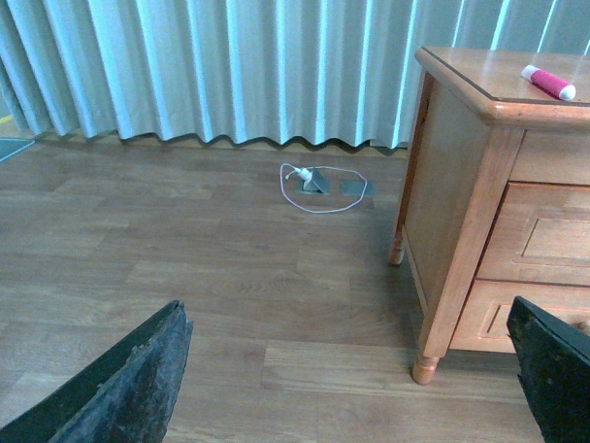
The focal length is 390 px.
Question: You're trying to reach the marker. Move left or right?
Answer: Right

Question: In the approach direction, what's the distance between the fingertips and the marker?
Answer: ~363mm

